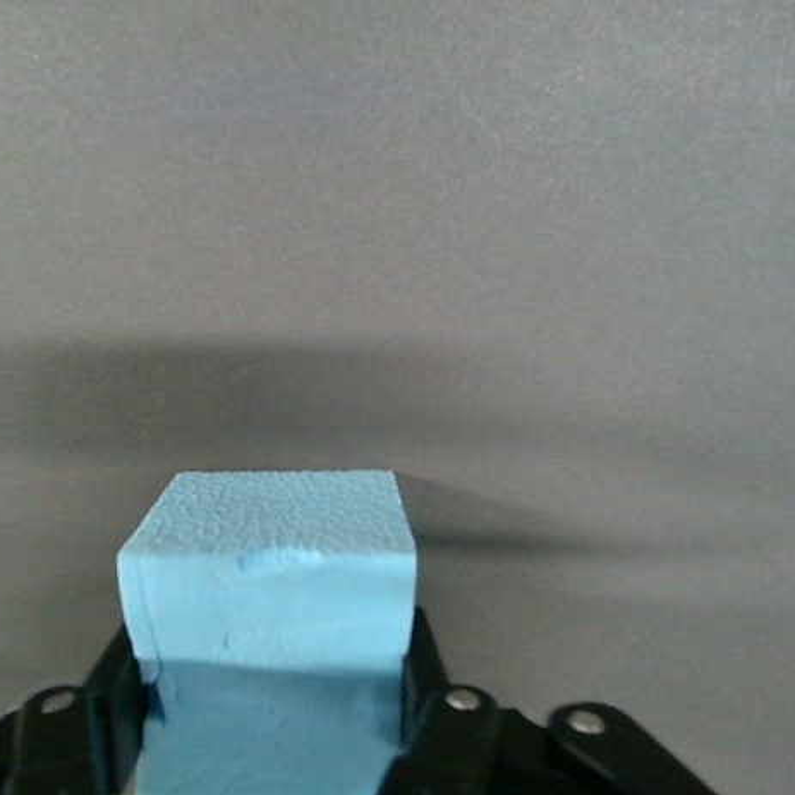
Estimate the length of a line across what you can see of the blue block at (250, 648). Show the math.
True size ≈ 5.3 cm
Endpoints: (134, 648), (406, 648)
Size in the image = 406 − 134 = 272 px
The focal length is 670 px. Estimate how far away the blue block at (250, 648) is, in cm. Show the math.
Distance from the camera = focal length × true size ÷ size in the image = 670 × 5.3 ÷ 272 = 13.1 cm
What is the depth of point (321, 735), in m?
0.13
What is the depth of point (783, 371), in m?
0.16
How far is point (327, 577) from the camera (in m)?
0.13
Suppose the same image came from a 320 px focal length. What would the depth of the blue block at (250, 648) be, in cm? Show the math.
Distance from the camera = focal length × true size ÷ size in the image = 320 × 5.3 ÷ 272 = 6.2 cm
